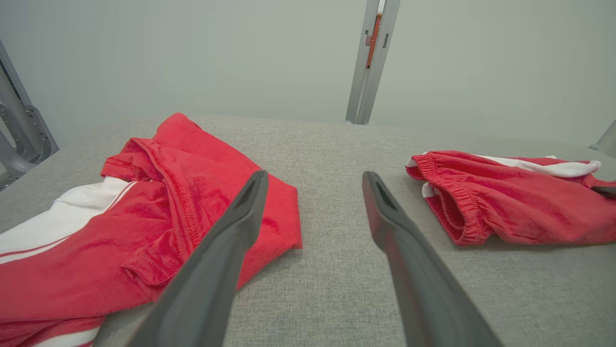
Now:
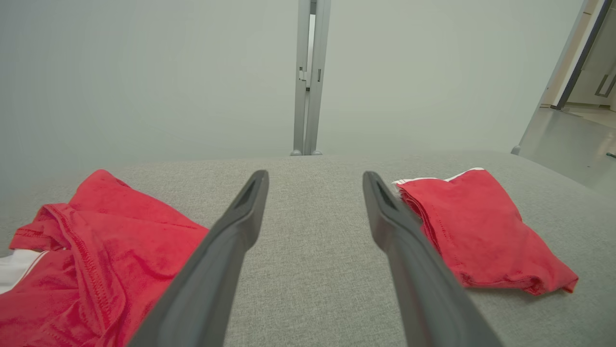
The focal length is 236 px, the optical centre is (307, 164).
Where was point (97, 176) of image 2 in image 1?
[177, 118]
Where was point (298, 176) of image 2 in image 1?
[364, 143]
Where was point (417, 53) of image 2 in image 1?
[501, 24]
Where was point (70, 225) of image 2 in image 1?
[159, 159]
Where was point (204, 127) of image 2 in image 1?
[260, 88]
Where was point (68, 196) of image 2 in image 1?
[143, 137]
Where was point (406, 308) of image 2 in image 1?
on the gripper
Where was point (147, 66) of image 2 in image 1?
[213, 19]
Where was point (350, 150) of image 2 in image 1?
[405, 127]
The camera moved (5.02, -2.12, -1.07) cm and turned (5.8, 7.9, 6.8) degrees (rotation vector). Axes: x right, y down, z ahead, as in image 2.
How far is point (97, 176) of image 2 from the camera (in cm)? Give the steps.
In image 1: (177, 118)
Lens distortion: too large to triangulate
Depth ≈ 26.8 cm
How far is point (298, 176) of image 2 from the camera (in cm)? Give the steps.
In image 1: (364, 143)
Lens distortion: small
Corrected for the turn = (364, 143) rotated by (-5.8, -7.9, -6.8) degrees = (329, 163)
Disparity in x = 329 - 298 = 31 px
Pixels from centre = 329 - 307 = 22 px
Depth = (focal length * move right - pixels from centre * move ahead) / disparity = (236 * 5.02 - 22 * (-1.07)) / 31 = (1184.72 - (-23.54)) / 31 = 1208.26 / 31 = 39.0 cm
